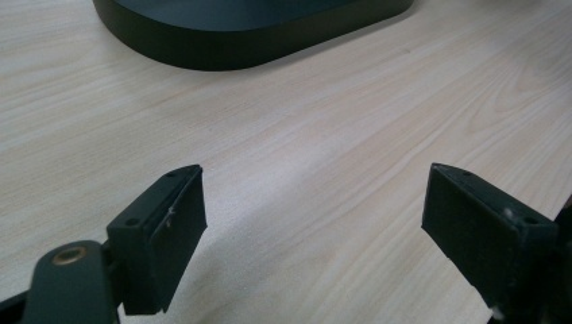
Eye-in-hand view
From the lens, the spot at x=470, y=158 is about 191 millimetres away.
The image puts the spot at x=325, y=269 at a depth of 137 millimetres.
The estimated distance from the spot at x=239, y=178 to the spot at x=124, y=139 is 62 millimetres.
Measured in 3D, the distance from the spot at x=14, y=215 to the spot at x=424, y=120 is 228 millimetres.
